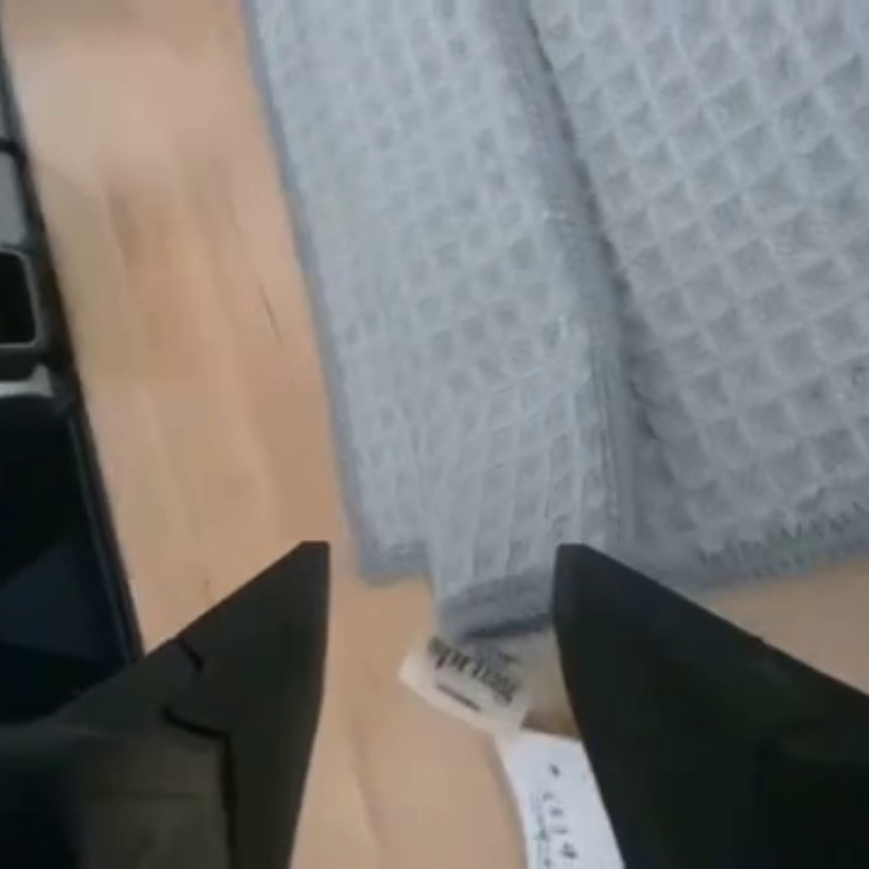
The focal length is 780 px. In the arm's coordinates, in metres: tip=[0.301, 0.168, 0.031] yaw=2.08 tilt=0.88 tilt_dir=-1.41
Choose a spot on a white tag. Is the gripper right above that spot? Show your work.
White tag: at (467, 684)
Going straight down, the gripper lands at: (615, 531)
Offset right in the image ~ -0.034 m
Offset up in the image ~ -0.038 m
Image right, in the arm's axes = (cos(yaw), sin(yaw)) = (cos(2.08), sin(2.08)) = (-0.487, 0.873)
Image up, in the arm's axes = (-sin(yaw), cos(yaw)) = (-0.873, -0.487)
Move = offset right * image right + offset up * image up = -0.034 * (-0.487, 0.873) + (-0.038) * (-0.873, -0.487) = (0.050, -0.011) m
Goal = tip + move = (0.301, 0.168) + (0.050, -0.011) = (0.351, 0.157) m
Distance to move = sqrt(0.050**2 + (-0.011)**2) = 0.051 m
Lined up (within 0.02 m)? 0.051 >= 0.02, so no
